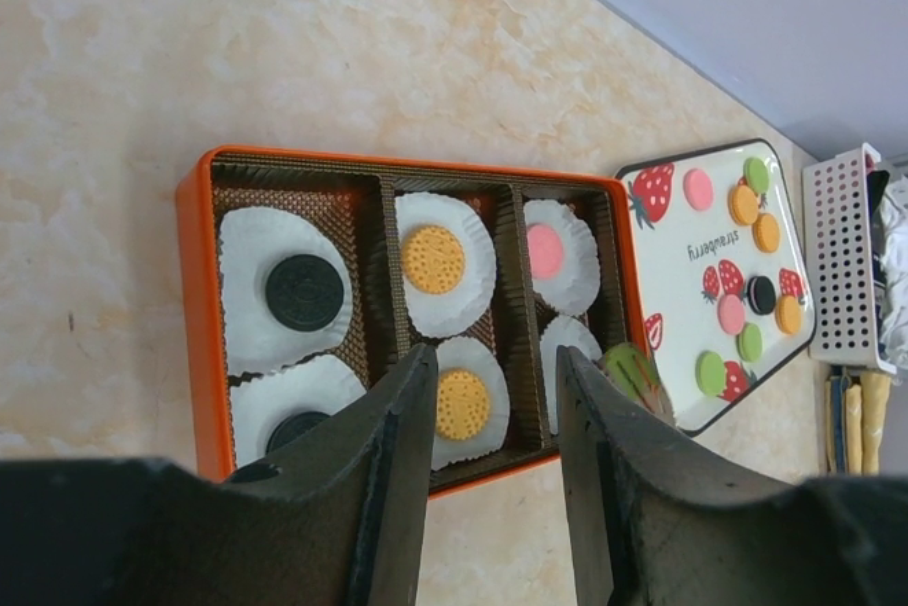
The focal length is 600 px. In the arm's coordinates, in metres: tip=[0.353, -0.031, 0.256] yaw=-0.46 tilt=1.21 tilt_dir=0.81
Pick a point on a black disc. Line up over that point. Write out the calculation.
Black disc: at (304, 286)
Where the gripper would land: (239, 390)
Gap right in the image ≈ 0.030 m
Gap up in the image ≈ 0.062 m
Image right, in the arm's axes = (cos(yaw), sin(yaw)) = (cos(-0.46), sin(-0.46)) = (0.896, -0.444)
Image up, in the arm's axes = (-sin(yaw), cos(yaw)) = (0.444, 0.896)
Move = gap right × image right + gap up × image up = 0.030 × (0.896, -0.444) + 0.062 × (0.444, 0.896) = (0.054, 0.042) m
Goal = tip + move = (0.353, -0.031) + (0.054, 0.042) = (0.407, 0.011) m
Length of the move = √(0.054² + 0.042²) = 0.068 m
Lined up before the move (within 0.02 m)? 0.068 ≥ 0.02, so no
